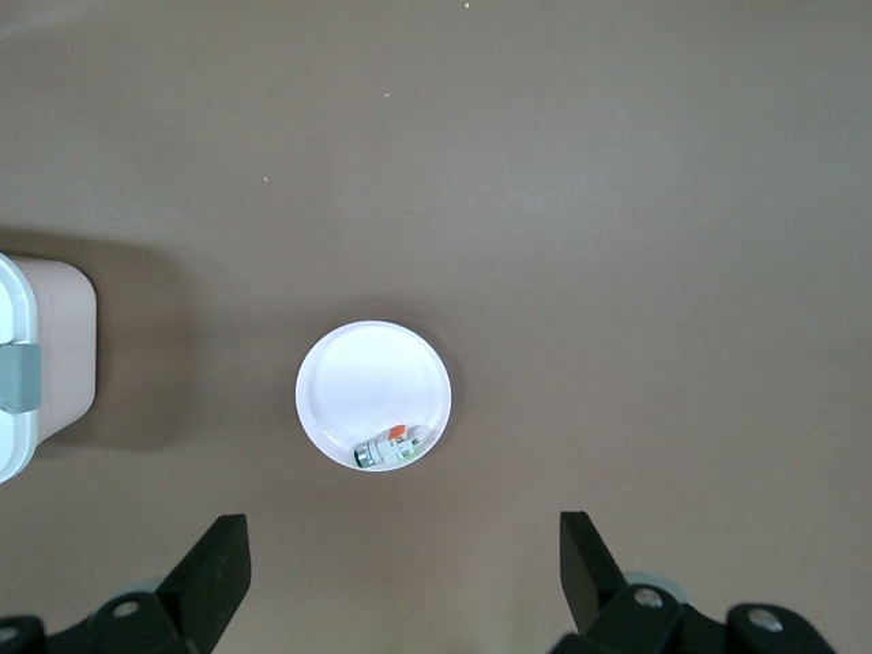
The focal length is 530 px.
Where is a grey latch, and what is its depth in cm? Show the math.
Position in the image: (19, 357)
Edges: (20, 344), (20, 412)
Size in the image = 412 - 344 = 68 px
Actual size ≈ 6.4 cm
Depth = focal length * actual size / size in the image = 530 * 6.4 / 68 = 49.9 cm
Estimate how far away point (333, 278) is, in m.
0.618
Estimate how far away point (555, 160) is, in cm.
59.0
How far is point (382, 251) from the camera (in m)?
0.611
